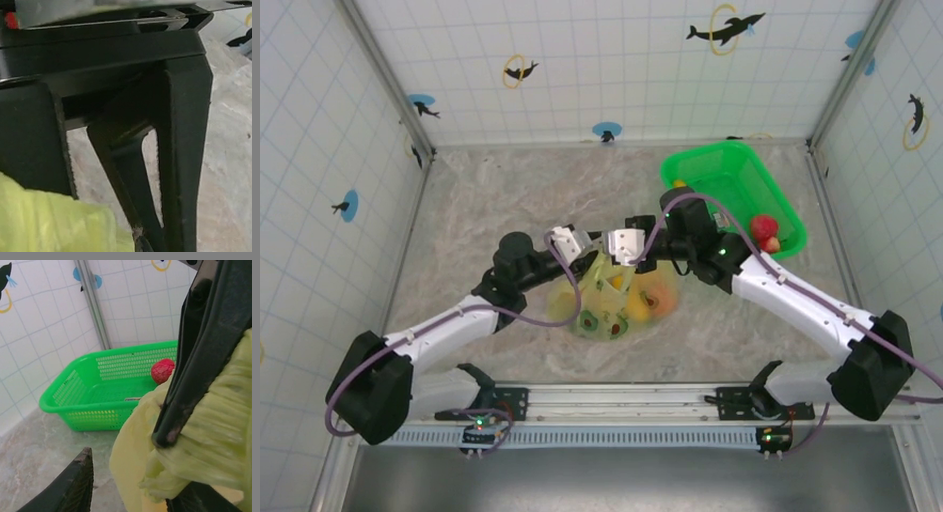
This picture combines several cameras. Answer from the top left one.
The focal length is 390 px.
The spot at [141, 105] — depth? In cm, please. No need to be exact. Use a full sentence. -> The spot at [141, 105] lies at roughly 13 cm from the camera.
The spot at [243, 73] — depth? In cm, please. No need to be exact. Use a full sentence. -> The spot at [243, 73] lies at roughly 75 cm from the camera.
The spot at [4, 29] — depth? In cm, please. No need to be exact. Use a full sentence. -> The spot at [4, 29] lies at roughly 10 cm from the camera.
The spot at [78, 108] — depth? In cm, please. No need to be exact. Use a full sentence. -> The spot at [78, 108] lies at roughly 15 cm from the camera.
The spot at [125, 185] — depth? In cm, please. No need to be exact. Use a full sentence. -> The spot at [125, 185] lies at roughly 15 cm from the camera.
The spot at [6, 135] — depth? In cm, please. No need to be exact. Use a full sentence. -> The spot at [6, 135] lies at roughly 9 cm from the camera.
